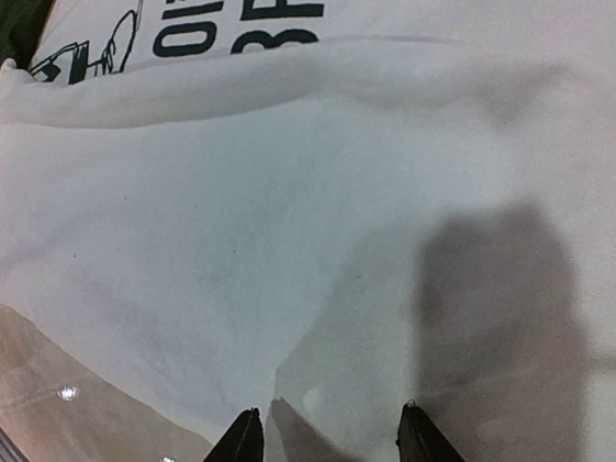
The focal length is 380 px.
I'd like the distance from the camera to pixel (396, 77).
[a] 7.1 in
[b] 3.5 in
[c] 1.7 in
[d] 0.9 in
b
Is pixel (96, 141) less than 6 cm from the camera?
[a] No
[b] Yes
a
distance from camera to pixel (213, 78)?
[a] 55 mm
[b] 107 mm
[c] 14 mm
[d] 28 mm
b
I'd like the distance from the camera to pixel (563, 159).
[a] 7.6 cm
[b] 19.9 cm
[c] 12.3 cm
a
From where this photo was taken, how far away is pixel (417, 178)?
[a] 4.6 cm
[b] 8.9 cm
b
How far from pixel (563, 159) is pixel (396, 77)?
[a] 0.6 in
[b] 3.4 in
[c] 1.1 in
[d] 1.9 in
d
